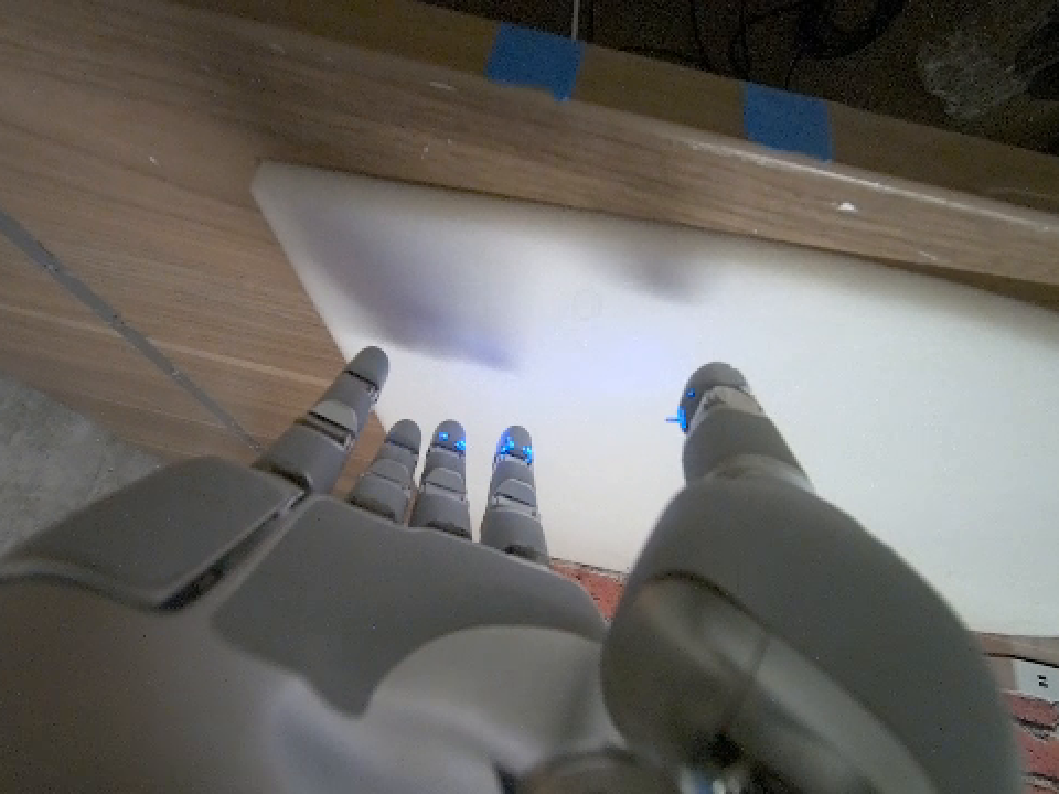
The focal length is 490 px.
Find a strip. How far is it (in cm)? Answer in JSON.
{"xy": [784, 117], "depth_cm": 12.4}
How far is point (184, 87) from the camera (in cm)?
14.0
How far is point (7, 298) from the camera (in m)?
0.300
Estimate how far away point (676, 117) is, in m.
0.123
